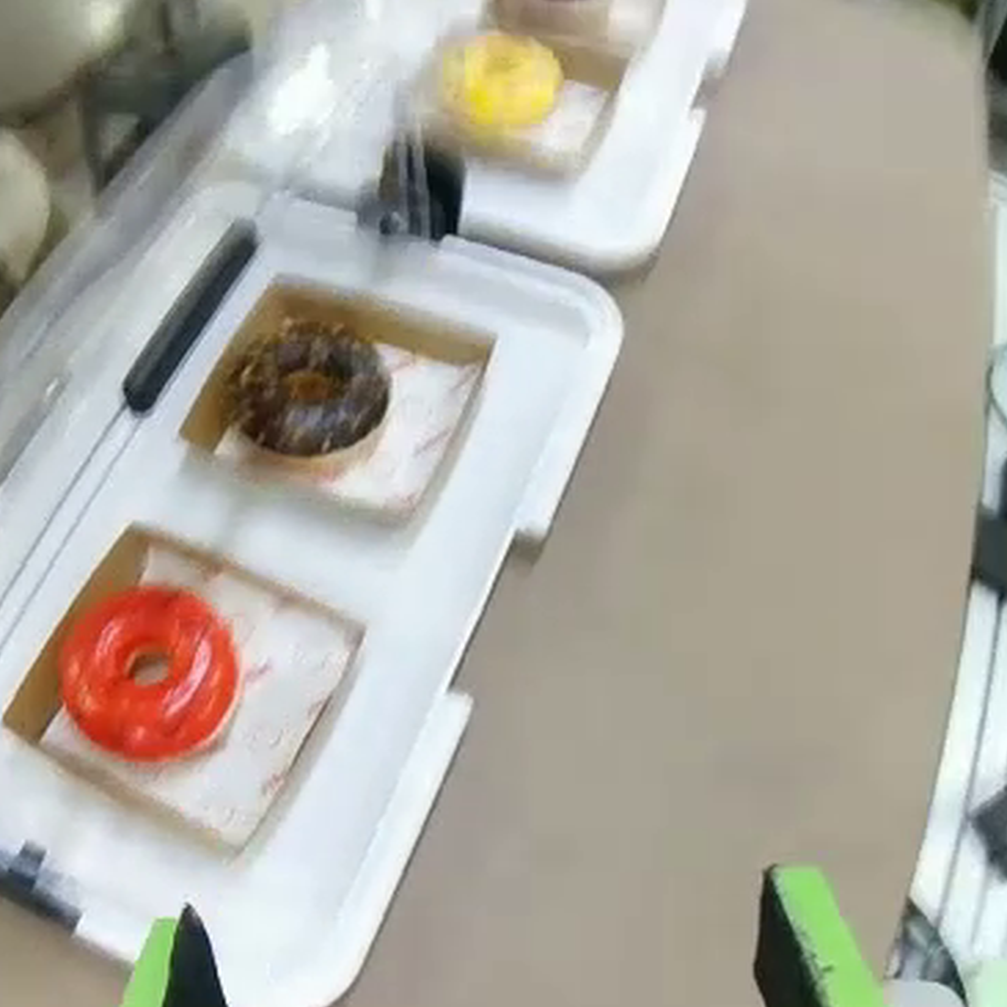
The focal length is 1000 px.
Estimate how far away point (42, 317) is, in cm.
39.4
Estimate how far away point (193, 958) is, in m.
0.128
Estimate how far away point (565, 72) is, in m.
0.684
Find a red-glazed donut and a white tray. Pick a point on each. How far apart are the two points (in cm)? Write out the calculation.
Red-glazed donut: pixel (152, 628), depth ≈ 48.0 cm
White tray: pixel (293, 909), depth ≈ 45.3 cm
Gap in the image plane ≈ 15.0 cm
Depth gap = 48.0 - 45.3 = 2.7 cm
Distance = sqrt(gap in the image plane^2 + depth gap^2) = sqrt(15.0^2 + 2.7^2) = 15.2 cm
